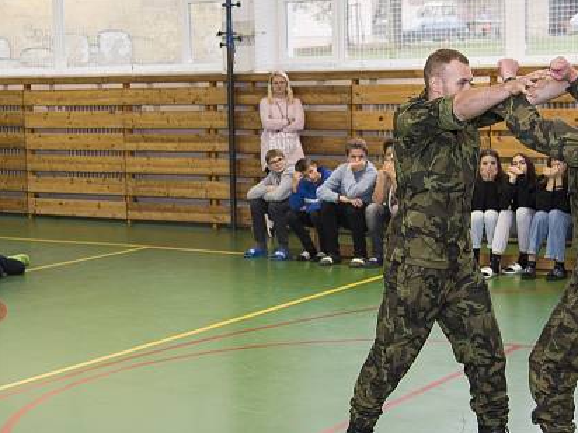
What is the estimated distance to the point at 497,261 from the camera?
1097 centimetres

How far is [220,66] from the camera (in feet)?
50.0

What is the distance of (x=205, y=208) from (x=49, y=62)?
3.75 meters

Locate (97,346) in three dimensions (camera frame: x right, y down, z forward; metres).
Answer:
(-1.42, 0.97, 8.11)

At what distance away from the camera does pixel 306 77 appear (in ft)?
47.0

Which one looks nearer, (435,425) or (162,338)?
(435,425)

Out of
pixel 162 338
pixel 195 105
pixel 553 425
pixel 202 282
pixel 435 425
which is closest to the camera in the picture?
pixel 553 425

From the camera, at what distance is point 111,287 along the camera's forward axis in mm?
10599

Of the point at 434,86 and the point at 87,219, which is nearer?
the point at 434,86

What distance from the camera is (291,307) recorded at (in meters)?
9.37

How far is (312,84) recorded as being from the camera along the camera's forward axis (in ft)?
47.1

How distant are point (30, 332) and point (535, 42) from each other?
287 inches

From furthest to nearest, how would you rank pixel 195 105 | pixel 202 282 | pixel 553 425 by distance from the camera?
pixel 195 105, pixel 202 282, pixel 553 425

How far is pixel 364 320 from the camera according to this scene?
28.9ft

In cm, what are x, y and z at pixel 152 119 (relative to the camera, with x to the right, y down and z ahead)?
(-194, -138, 1551)

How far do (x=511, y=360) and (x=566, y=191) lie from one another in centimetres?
343

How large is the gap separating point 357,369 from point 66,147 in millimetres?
9993

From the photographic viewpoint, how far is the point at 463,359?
515cm

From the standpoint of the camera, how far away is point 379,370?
5135mm

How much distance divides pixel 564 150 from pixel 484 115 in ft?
1.44

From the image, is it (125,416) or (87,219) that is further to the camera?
(87,219)

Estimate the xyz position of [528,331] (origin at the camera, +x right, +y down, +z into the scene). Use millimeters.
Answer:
(1829, 879, 8359)

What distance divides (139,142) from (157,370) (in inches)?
339
